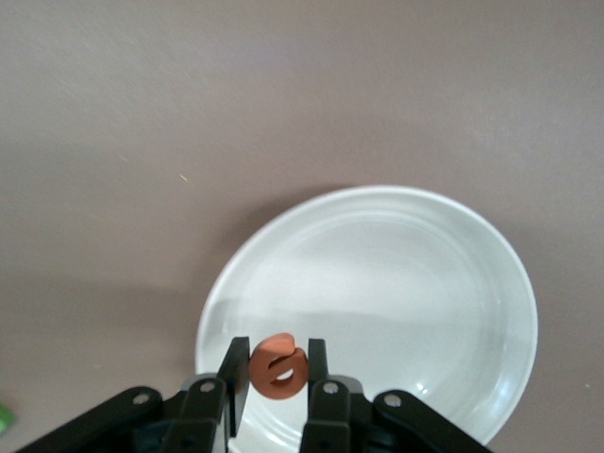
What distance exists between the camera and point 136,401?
0.353 feet

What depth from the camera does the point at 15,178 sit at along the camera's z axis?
7.70 inches

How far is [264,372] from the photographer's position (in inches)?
5.93

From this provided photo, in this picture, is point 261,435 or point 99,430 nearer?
point 99,430

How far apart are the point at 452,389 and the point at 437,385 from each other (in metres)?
0.010

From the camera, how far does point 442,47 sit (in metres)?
0.200

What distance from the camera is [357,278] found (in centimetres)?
21.8

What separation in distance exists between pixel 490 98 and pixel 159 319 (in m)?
0.234

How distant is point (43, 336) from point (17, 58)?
154 millimetres

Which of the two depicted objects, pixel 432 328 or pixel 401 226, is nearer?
pixel 401 226

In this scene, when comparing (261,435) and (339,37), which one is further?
(261,435)

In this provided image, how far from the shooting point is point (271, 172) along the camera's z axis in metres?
0.206

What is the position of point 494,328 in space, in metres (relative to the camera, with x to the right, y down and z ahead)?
(0.118, 0.063, 0.225)

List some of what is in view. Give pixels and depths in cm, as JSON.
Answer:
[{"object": "beige plate", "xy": [406, 282], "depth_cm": 22.1}]

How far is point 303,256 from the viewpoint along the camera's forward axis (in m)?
0.209

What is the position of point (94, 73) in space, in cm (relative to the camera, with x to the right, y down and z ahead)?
(-10.9, -8.1, 18.8)

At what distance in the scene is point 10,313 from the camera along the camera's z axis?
0.692 feet

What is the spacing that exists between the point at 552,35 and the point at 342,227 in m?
0.161
